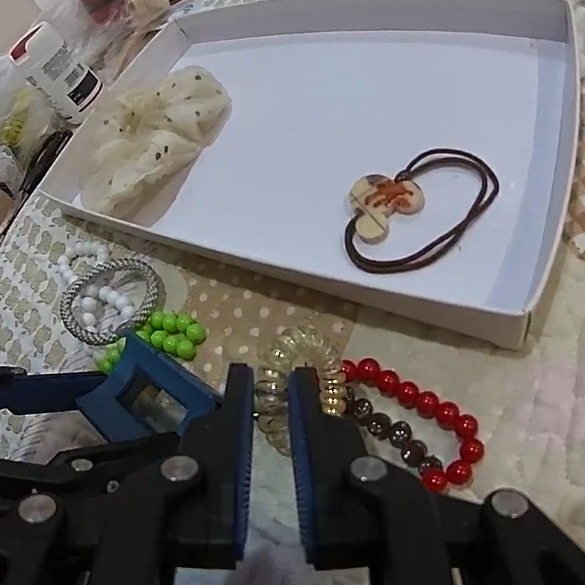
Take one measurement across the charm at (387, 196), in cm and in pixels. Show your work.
Real span ≈ 3.4 cm
Endpoints: (354, 223), (409, 179)
Span in pixels = √((409 − 354)² + (223 − 179)²) = 70 px
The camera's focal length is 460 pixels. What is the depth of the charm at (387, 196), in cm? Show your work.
Depth = focal length × real span / span in pixels = 460 × 3.4 / 70 = 22.3 cm
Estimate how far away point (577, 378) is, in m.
0.14
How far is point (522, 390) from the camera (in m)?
0.15
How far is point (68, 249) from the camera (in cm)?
31.3
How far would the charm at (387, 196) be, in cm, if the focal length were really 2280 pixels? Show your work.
Depth = focal length × real span / span in pixels = 2280 × 3.4 / 70 = 110.7 cm
